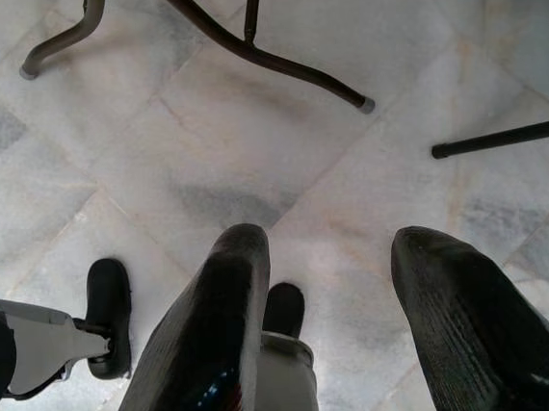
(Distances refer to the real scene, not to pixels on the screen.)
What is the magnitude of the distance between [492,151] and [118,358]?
2.281 ft

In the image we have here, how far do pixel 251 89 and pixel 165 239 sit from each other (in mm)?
299

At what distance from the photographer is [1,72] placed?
716 mm

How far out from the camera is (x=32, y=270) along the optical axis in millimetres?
664

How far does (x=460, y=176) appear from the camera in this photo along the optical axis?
2.163 ft

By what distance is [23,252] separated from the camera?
2.195 ft

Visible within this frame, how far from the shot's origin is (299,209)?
659 millimetres

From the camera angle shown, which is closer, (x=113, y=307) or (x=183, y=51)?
(x=113, y=307)

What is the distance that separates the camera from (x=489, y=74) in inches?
26.79

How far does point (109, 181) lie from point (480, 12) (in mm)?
722

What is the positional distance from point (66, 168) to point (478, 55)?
75.0cm

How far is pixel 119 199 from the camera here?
67.2 cm

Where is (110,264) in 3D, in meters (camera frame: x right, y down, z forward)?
(-0.276, 0.099, 0.650)

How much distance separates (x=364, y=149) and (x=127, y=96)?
42.8 centimetres

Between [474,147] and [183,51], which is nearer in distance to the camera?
[474,147]

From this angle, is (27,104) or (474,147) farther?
(27,104)

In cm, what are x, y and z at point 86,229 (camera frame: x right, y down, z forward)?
(-32.5, 4.2, 66.8)

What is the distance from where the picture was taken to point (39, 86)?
70.8 cm

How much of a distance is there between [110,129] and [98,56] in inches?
5.57

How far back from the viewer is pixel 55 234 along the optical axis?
2.198ft

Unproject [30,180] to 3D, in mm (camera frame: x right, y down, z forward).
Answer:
(-433, -44, 685)
